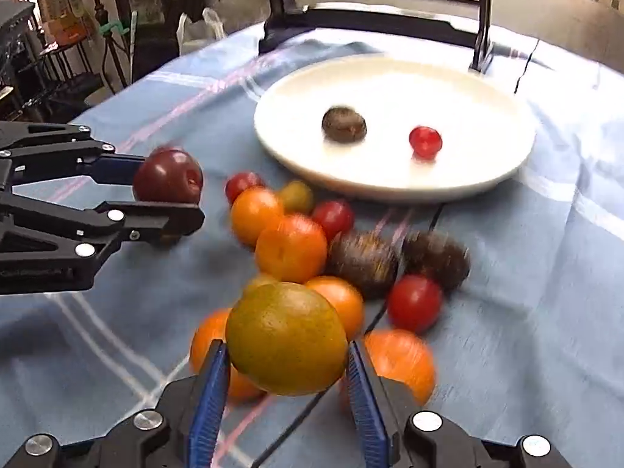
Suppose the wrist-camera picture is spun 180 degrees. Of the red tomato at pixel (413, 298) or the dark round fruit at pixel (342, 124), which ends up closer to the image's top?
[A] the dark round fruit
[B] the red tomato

[B] the red tomato

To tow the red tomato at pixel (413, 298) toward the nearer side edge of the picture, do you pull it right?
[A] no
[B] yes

[B] yes

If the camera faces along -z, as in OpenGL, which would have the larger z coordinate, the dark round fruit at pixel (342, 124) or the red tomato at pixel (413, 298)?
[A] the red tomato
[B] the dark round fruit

[A] the red tomato

